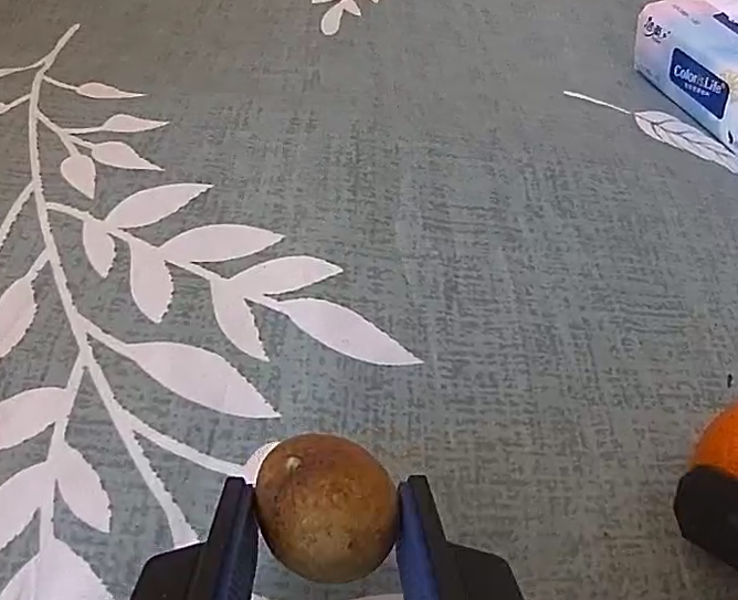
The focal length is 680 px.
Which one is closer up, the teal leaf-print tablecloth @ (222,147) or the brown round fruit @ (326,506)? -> The brown round fruit is in front.
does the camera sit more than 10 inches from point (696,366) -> nope
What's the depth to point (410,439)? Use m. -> The depth is 0.170 meters.
